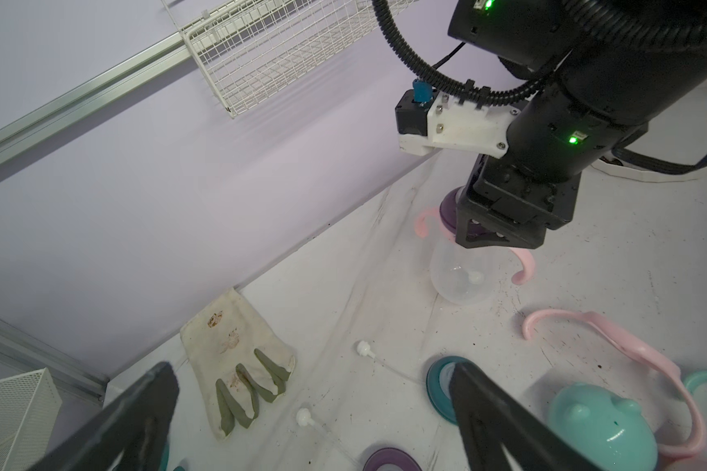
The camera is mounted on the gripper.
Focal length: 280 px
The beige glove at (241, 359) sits 41cm from the gripper's fingertips.
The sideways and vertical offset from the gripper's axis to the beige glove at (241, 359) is 13cm to the left and 30cm down.
